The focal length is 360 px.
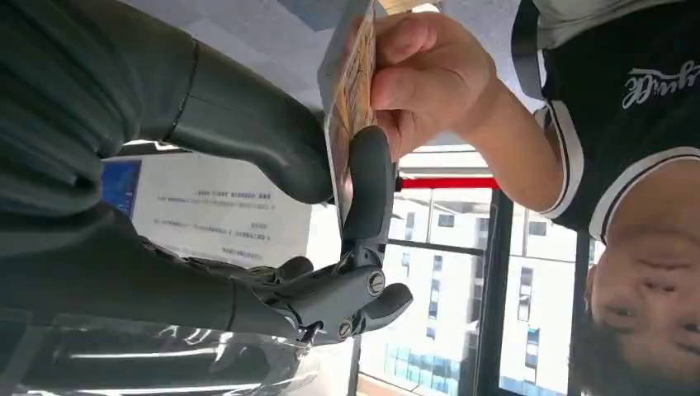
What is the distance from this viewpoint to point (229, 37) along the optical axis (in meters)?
2.31

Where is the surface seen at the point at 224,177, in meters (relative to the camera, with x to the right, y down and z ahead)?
(-1.421, -0.259, 4.035)

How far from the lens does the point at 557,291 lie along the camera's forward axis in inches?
126.19

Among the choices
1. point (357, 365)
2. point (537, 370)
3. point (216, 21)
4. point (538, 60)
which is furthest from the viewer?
point (357, 365)

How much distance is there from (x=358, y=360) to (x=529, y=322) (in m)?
1.87

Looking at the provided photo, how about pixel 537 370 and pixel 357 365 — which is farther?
pixel 357 365

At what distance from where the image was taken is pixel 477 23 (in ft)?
6.16

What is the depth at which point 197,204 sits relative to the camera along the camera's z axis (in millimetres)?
4173

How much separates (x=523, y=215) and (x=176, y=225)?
3.88 metres

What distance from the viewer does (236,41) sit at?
7.763ft

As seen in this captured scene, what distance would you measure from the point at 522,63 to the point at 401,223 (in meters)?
3.26

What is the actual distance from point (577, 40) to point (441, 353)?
3.56 m

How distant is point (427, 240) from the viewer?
3.92 metres

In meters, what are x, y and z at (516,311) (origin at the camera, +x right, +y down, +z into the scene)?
(1.551, 1.038, 3.325)

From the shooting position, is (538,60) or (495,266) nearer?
(538,60)

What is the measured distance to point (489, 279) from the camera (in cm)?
325.2

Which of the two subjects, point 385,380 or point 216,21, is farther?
point 385,380

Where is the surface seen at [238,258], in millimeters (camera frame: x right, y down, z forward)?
(-1179, 613, 3769)

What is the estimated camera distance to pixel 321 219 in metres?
3.54

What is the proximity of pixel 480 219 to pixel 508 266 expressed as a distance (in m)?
0.62

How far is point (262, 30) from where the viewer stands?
218.9cm

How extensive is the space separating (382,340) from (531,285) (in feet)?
5.49

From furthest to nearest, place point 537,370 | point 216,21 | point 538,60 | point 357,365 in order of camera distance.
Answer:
1. point 357,365
2. point 537,370
3. point 216,21
4. point 538,60
